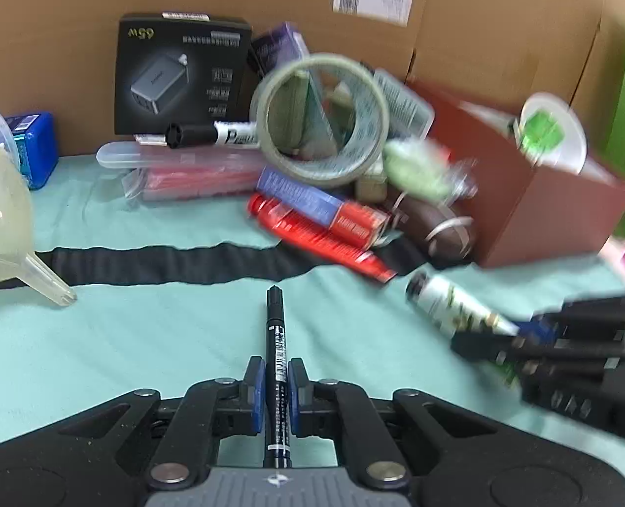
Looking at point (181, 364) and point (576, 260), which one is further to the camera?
point (576, 260)

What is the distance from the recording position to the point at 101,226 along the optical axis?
0.215m

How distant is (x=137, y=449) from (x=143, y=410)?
1.2 centimetres

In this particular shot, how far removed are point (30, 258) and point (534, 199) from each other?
329 millimetres

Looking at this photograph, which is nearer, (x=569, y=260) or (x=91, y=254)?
(x=91, y=254)

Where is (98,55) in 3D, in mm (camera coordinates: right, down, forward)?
(-169, -167, 230)

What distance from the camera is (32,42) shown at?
7.68 inches

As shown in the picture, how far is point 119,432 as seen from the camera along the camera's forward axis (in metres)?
0.064

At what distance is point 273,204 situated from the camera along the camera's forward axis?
248 millimetres

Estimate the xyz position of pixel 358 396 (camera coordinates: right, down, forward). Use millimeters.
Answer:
(13, 38, 92)

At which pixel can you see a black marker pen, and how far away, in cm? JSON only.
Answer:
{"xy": [276, 372], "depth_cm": 13.6}

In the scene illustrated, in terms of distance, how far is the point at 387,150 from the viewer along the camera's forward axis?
9.87 inches

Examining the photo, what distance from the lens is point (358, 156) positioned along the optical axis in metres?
0.241

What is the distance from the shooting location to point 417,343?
0.646 ft

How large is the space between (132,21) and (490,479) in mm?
292

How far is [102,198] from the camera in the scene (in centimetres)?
23.8

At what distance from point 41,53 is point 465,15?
401mm

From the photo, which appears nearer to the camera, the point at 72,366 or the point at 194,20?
the point at 72,366
